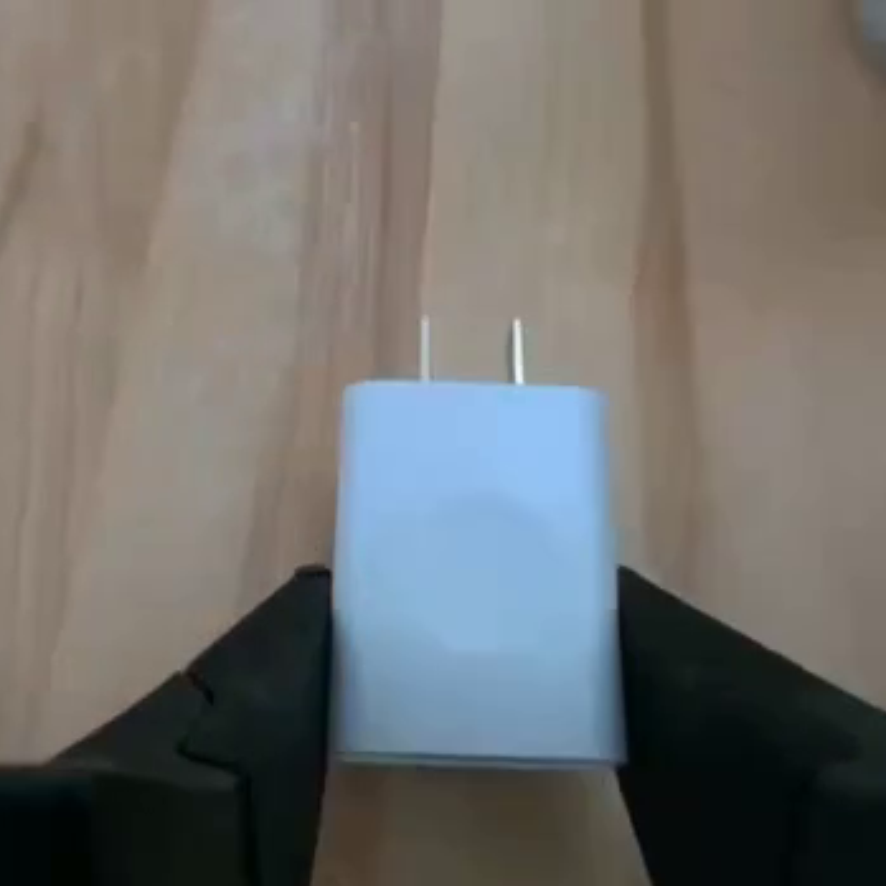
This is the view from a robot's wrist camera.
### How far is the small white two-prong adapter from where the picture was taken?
~9.1 centimetres.

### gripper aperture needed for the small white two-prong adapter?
~3.1 centimetres.

